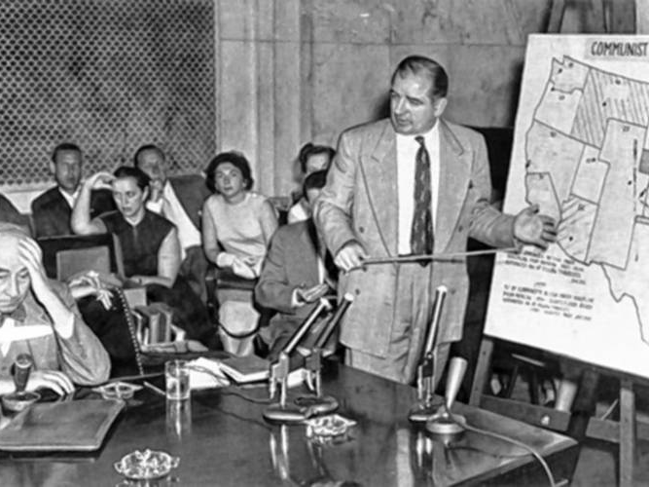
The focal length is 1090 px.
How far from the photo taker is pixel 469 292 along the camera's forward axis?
574 cm

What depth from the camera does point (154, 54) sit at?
25.8 feet

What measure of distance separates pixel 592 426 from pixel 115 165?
4.39 metres

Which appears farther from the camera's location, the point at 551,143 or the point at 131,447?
the point at 551,143

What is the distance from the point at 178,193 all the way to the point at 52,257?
275 centimetres

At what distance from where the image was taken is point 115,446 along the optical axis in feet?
9.17

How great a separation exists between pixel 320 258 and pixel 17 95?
305 cm

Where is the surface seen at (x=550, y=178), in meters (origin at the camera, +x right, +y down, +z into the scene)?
(0.89, -0.26, 4.30)

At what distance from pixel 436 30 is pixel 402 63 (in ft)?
16.2

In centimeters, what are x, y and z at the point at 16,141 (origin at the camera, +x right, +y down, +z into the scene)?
(-207, -68, 726)

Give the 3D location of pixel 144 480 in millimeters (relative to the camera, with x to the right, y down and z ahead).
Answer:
(-424, 558, 2555)

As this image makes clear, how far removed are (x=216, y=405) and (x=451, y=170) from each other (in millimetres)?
1618

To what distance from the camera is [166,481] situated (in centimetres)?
256

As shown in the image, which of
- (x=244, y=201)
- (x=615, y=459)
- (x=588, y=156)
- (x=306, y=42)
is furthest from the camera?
(x=306, y=42)

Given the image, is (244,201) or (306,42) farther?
(306,42)

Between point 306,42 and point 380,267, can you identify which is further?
point 306,42

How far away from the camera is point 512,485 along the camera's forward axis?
2.70 meters

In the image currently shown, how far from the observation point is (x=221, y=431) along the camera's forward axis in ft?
9.60

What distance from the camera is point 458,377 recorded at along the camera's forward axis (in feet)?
10.1

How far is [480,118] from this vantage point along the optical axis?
9.37 metres

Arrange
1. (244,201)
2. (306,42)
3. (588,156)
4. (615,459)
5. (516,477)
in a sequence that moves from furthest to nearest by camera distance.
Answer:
1. (306,42)
2. (244,201)
3. (615,459)
4. (588,156)
5. (516,477)

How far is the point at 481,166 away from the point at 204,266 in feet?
8.99

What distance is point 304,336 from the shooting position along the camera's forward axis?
319cm
